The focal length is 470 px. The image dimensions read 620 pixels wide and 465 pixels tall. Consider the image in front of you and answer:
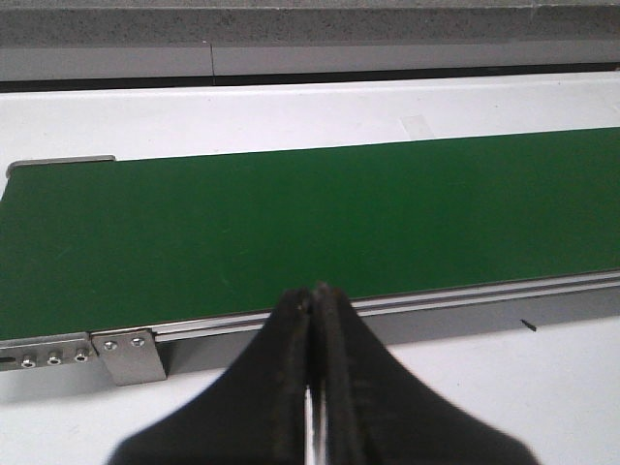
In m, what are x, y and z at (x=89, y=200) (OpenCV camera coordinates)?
(-0.161, -0.008, 0.349)

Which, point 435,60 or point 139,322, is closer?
point 139,322

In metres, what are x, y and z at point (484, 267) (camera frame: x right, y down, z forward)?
(0.120, 0.039, 0.329)

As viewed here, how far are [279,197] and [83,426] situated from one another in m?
0.201

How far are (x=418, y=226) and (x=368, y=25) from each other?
289mm

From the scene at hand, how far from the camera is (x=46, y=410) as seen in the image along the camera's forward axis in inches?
12.37

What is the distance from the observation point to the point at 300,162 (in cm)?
39.0

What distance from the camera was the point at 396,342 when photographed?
36.4 centimetres

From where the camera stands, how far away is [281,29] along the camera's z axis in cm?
52.7

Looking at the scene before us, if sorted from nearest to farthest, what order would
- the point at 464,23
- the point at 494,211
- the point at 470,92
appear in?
the point at 494,211, the point at 464,23, the point at 470,92

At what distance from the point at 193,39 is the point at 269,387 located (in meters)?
0.513

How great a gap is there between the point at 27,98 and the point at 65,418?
37.3 cm

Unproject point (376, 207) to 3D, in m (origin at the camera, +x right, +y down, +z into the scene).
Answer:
(0.050, -0.002, 0.361)

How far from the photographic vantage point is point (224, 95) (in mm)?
560

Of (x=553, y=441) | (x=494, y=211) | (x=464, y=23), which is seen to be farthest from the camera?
(x=464, y=23)

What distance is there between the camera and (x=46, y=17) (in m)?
0.481

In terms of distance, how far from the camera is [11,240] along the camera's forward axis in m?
0.321

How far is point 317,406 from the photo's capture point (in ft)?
0.319

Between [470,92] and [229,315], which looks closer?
[229,315]

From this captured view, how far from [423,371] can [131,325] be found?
0.206m

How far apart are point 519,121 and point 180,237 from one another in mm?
429

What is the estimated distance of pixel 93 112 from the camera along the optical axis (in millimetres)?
522

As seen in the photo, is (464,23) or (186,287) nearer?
(186,287)
